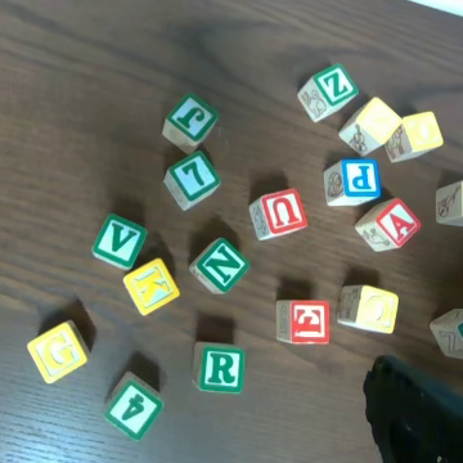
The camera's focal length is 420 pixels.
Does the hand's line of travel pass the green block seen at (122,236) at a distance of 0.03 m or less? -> no
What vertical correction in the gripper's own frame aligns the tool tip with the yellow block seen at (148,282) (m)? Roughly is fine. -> down 0.09 m
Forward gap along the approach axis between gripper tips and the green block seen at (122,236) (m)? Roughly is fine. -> about 0.19 m
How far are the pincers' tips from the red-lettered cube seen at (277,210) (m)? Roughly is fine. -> about 0.23 m
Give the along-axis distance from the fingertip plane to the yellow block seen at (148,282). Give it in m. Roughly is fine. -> about 0.17 m
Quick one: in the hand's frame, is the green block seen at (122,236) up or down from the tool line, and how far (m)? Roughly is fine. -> down 0.06 m
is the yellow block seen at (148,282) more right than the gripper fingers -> no
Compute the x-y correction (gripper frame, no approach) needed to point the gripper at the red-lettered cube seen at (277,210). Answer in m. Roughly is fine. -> right 0.08 m, down 0.05 m
